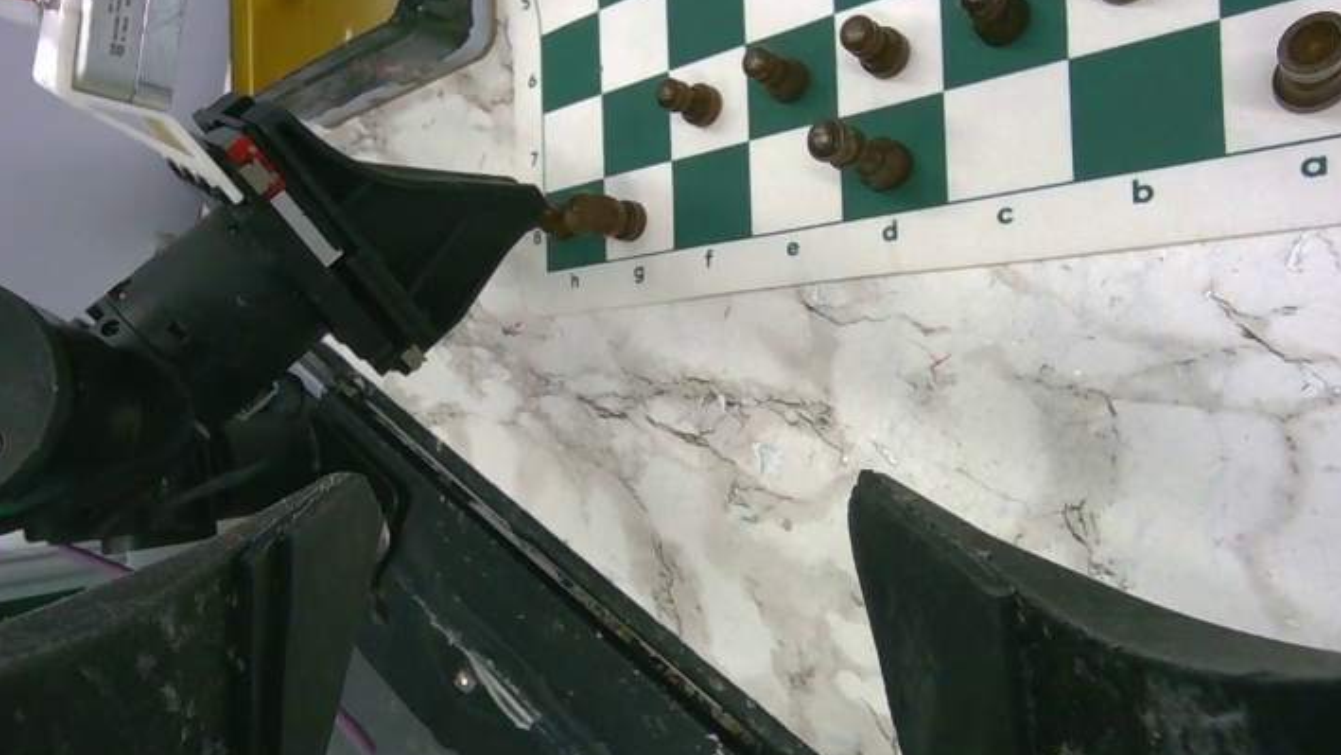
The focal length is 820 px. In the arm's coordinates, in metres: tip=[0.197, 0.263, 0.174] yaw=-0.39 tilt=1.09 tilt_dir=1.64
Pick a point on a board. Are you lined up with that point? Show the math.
Board: pixel (1103, 137)
Spot straight below the gripper: (935, 458)
Gap right in the picture ~ 0.054 m
Gap up in the picture ~ 0.095 m
Picture right, in the arm's axes = (cos(yaw), sin(yaw)) = (cos(-0.39), sin(-0.39)) = (0.925, -0.380)
Picture up, in the arm's axes = (-sin(yaw), cos(yaw)) = (0.380, 0.925)
Move = gap right * picture right + gap up * picture up = 0.054 * (0.925, -0.380) + 0.095 * (0.380, 0.925) = (0.086, 0.067) m
Target = tip + move = (0.197, 0.263) + (0.086, 0.067) = (0.283, 0.330) m
Distance to move = sqrt(0.086**2 + 0.067**2) = 0.109 m
Lined up (within 0.02 m)? 0.109 >= 0.02, so no
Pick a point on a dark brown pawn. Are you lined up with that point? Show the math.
Dark brown pawn: pixel (776, 70)
Spot straight below the gripper: (935, 458)
Gap right in the picture ~ -0.044 m
Gap up in the picture ~ 0.136 m
Picture right, in the arm's axes = (cos(yaw), sin(yaw)) = (cos(-0.39), sin(-0.39)) = (0.925, -0.380)
Picture up, in the arm's axes = (-sin(yaw), cos(yaw)) = (0.380, 0.925)
Move = gap right * picture right + gap up * picture up = -0.044 * (0.925, -0.380) + 0.136 * (0.380, 0.925) = (0.011, 0.143) m
Target = tip + move = (0.197, 0.263) + (0.011, 0.143) = (0.208, 0.406) m
Distance to move = sqrt(0.011**2 + 0.143**2) = 0.143 m
Lined up (within 0.02 m)? 0.143 >= 0.02, so no
